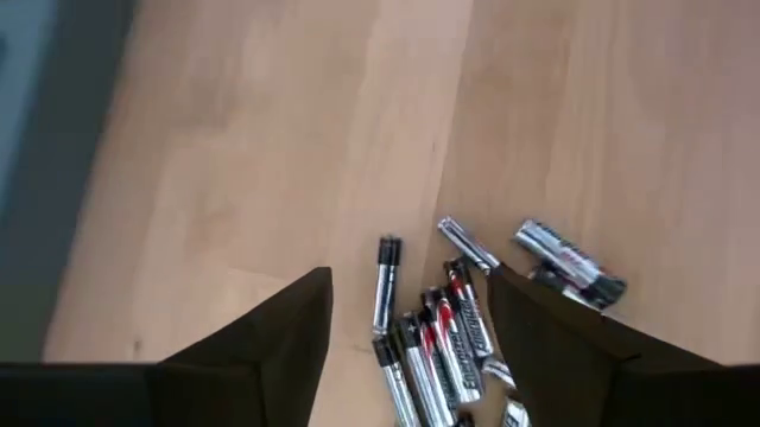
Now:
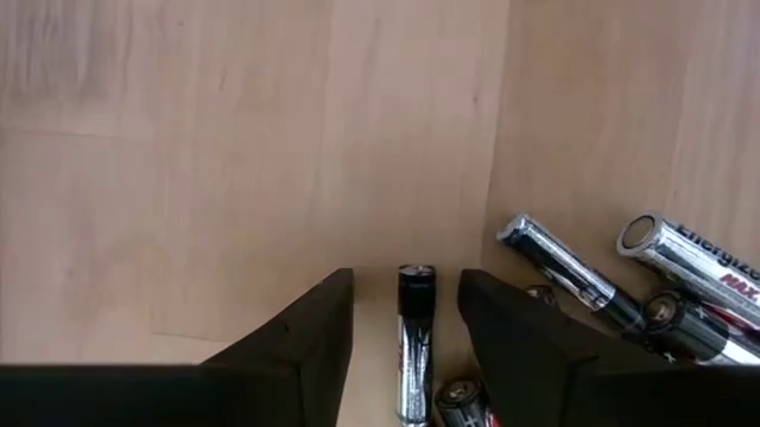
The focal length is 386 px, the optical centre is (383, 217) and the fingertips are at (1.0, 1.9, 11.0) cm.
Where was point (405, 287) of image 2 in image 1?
[381, 246]
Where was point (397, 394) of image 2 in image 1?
[372, 313]
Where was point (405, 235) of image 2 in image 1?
[387, 219]
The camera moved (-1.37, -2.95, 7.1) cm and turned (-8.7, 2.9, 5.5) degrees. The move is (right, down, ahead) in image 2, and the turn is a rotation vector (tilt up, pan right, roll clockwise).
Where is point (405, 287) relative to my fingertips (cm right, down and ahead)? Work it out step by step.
Same point in image 1: (381, 246)
Lens distortion: small
With the camera's turn undone = (381, 246) rotated by (8.7, -2.9, -5.5) degrees = (361, 188)
Disparity in y = 188 - 287 = -99 px
Pixels from centre = 188 - 217 = -29 px
Depth = (focal length * move down - pixels from centre * move ahead) / disparity = (386 * (-2.95) - (-29) * 7.1) / (-99) = (-1138.7 - (-205.9)) / (-99) = -932.8 / (-99) = 9.4 cm
Right of the camera = (x - centre x) * depth / focal length = (405 - 383) * 9.4 / 386 = 0.5 cm
Down from the camera = (y - centre y) * depth / focal length = (287 - 217) * 9.4 / 386 = 1.7 cm
From the fingertips = (right, down, depth) - fingertips = (0.5, 1.7, 9.4) - (1.0, 1.9, 11.0) = (-0.5, -0.2, -1.6) cm
Would the fingertips close on that exact spot? yes
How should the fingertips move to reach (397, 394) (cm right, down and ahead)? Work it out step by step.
Same point in image 1: (372, 313)
Lens distortion: small
With the camera's turn undone = (372, 313) rotated by (8.7, -2.9, -5.5) degrees = (359, 254)
Disparity in y = 254 - 394 = -140 px
Pixels from centre = 254 - 217 = 37 px
Depth = (focal length * move down - pixels from centre * move ahead) / disparity = (386 * (-2.95) - 37 * 7.1) / (-140) = (-1138.7 - 262.7) / (-140) = -1401.4 / (-140) = 10.0 cm
Right of the camera = (x - centre x) * depth / focal length = (397 - 383) * 10.0 / 386 = 0.4 cm
Down from the camera = (y - centre y) * depth / focal length = (394 - 217) * 10.0 / 386 = 4.6 cm
From the fingertips = (right, down, depth) - fingertips = (0.4, 4.6, 10.0) - (1.0, 1.9, 11.0) = (-0.6, 2.7, -1.0) cm
Would the fingertips close on that exact spot? no
